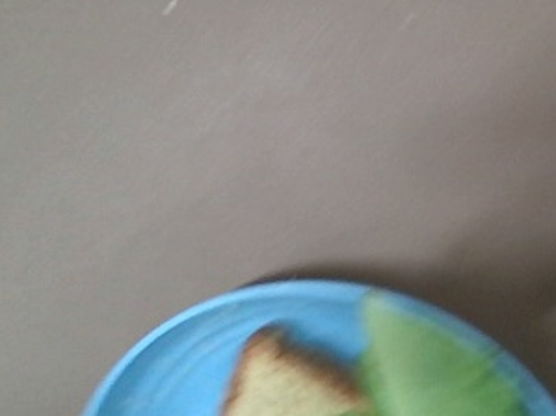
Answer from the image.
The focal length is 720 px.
Operator: What is the depth value of the surface at x=231, y=28, in centimeters? Answer in a sentence.
Robot: The surface at x=231, y=28 is at a depth of 26.0 centimetres.
Operator: Report the point-to-point distance between the surface at x=114, y=73 and the surface at x=231, y=28. (in centimeters) Answer in a sentence.
Robot: The Euclidean distance from the surface at x=114, y=73 to the surface at x=231, y=28 measures 4.9 centimetres.
Operator: What distance separates the surface at x=142, y=56 from the camera, in centimeters? Answer in a sentence.
Robot: The depth at the surface at x=142, y=56 is 27.3 centimetres.
Operator: I'm checking: the surface at x=62, y=299 further than 20 centimetres from the camera? Yes or no?
Robot: yes
Operator: Camera-to-surface at x=114, y=73 range, in centimeters? Answer in a sentence.
Robot: The z-distance from the camera to the surface at x=114, y=73 is 27.8 centimetres.
Operator: Has the surface at x=121, y=41 got more than 64 centimetres of space between it and the camera? Yes or no?
Robot: no
Operator: Distance of the surface at x=482, y=129 from the lens, in centimeters? Answer in a sentence.
Robot: The photo places the surface at x=482, y=129 at a depth of 23.9 centimetres.
